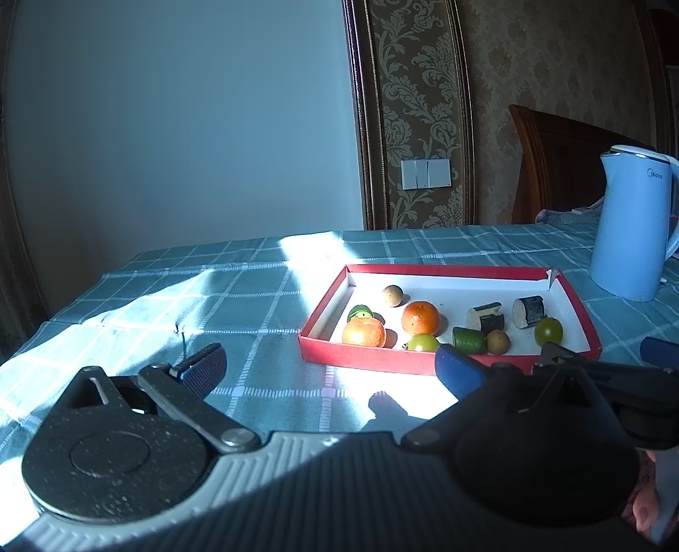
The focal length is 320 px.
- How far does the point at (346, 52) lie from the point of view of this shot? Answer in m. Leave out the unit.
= 0.77
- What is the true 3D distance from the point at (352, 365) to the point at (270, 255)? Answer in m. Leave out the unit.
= 0.38
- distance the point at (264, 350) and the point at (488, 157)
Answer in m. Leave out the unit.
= 1.05
